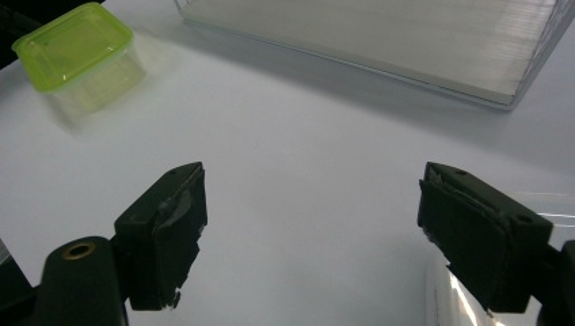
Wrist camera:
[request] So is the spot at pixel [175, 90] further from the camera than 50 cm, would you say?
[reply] no
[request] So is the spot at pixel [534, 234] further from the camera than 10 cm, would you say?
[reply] no
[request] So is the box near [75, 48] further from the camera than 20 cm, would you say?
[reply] yes
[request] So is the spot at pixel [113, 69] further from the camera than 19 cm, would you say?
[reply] yes
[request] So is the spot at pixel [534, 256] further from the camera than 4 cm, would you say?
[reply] yes
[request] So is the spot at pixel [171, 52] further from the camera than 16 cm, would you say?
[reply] yes
